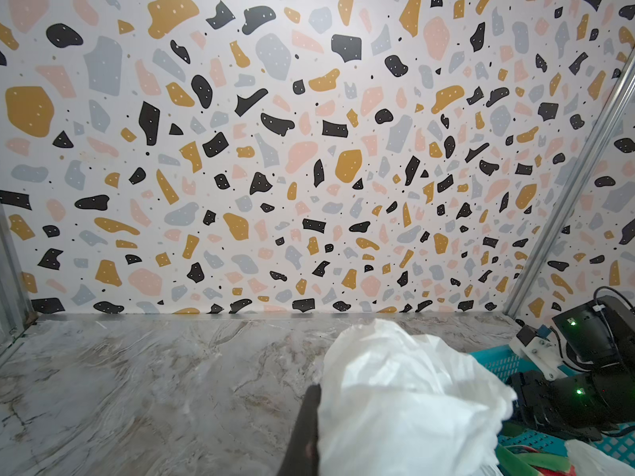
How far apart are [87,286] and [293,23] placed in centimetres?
57.4

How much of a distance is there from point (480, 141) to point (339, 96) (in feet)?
1.130

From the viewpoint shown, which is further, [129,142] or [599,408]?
[129,142]

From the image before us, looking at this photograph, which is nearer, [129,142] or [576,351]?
[576,351]

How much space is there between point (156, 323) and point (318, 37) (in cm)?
56.8

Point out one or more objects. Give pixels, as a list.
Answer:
- white film [403,404]

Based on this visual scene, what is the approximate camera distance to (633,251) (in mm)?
590

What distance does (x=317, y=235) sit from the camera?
1.958 ft

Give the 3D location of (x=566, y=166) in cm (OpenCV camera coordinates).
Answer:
(64.8, -17.2, 68.2)

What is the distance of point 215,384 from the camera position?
0.430 metres

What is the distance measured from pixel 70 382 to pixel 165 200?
29.4cm

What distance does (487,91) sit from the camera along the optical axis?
56.4 centimetres

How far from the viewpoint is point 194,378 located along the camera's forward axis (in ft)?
1.423

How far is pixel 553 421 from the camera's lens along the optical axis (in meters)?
0.329

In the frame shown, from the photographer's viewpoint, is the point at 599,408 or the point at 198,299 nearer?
the point at 599,408

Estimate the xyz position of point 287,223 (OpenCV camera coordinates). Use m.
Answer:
(-0.062, -0.027, 0.570)

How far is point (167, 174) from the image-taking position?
0.481 m

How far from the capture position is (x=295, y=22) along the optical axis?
1.465 feet
